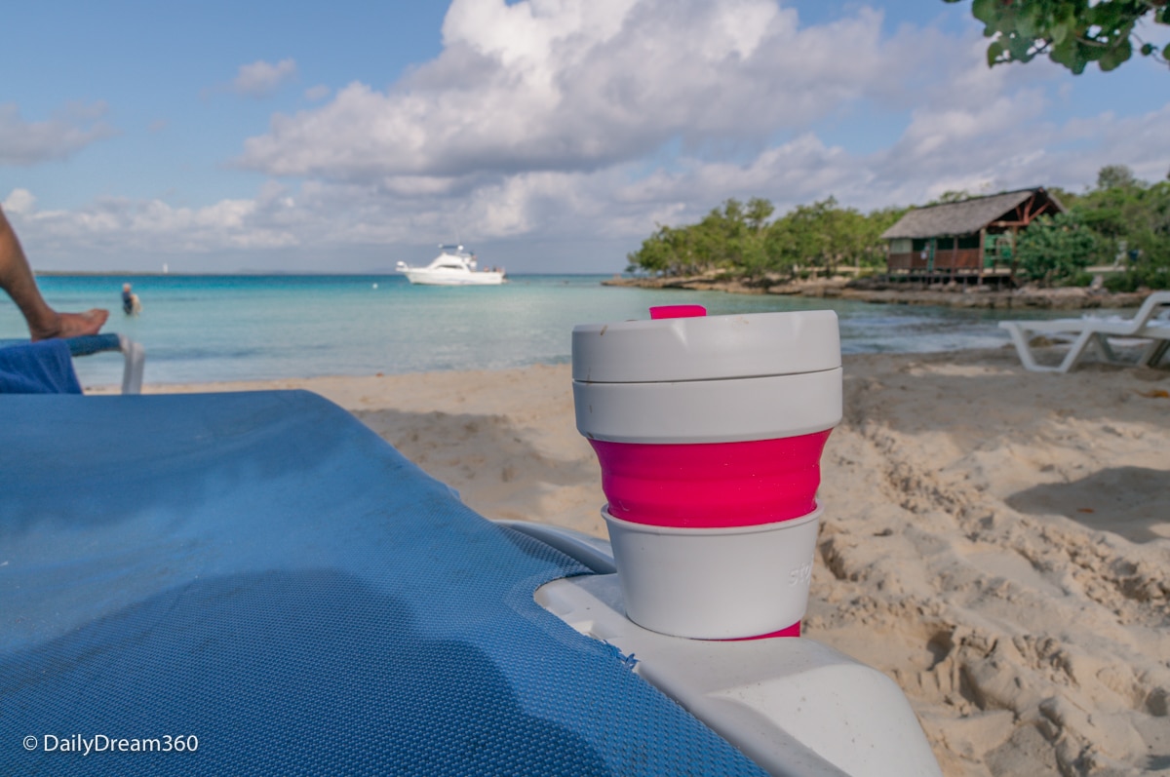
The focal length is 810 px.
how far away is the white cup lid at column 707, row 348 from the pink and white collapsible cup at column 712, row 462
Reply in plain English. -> The distance separating the pink and white collapsible cup at column 712, row 462 and the white cup lid at column 707, row 348 is roughly 4.1 cm.
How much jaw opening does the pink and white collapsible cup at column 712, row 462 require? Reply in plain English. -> To grasp the pink and white collapsible cup at column 712, row 462, the gripper must open about 7.8 cm.
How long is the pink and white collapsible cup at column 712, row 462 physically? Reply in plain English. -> Judging from the image, the pink and white collapsible cup at column 712, row 462 is about 11.9 cm long.
